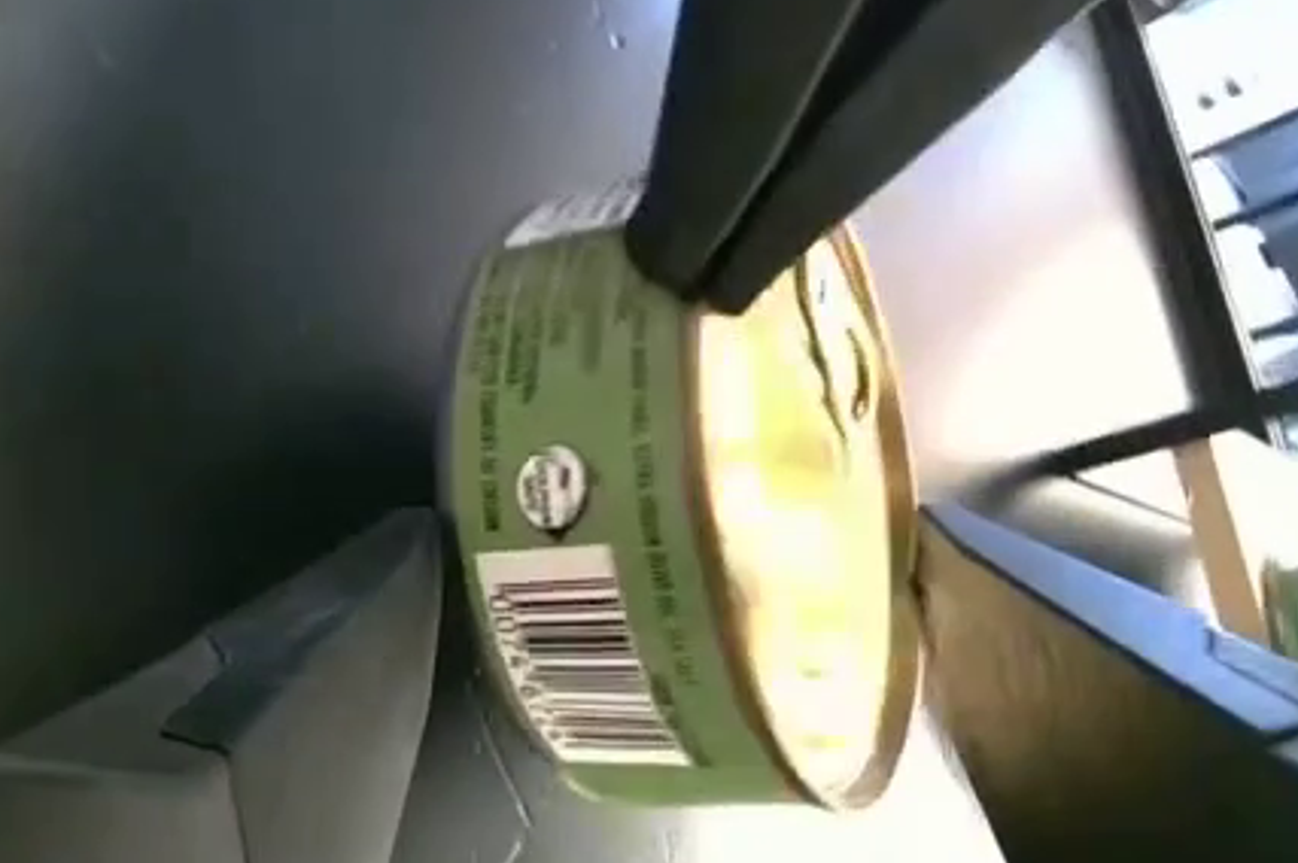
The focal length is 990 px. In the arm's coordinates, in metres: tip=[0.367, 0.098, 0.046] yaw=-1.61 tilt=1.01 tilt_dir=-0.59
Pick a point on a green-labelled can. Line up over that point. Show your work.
Green-labelled can: at (682, 499)
Spot straight below the gripper: (686, 548)
Error right in the image ≈ -0.012 m
Error up in the image ≈ 0.001 m
Image right, in the arm's axes = (cos(yaw), sin(yaw)) = (cos(-1.61), sin(-1.61)) = (-0.039, -0.999)
Image up, in the arm's axes = (-sin(yaw), cos(yaw)) = (0.999, -0.039)
Move = error right · image right + error up · image up = -0.012 · (-0.039, -0.999) + 0.001 · (0.999, -0.039) = (0.001, 0.012) m
New position = tip + move = (0.367, 0.098) + (0.001, 0.012) = (0.368, 0.110) m
Distance to move = √(0.001² + 0.012²) = 0.012 m
Lined up to begin with (within 0.02 m)? 0.012 < 0.02, so yes
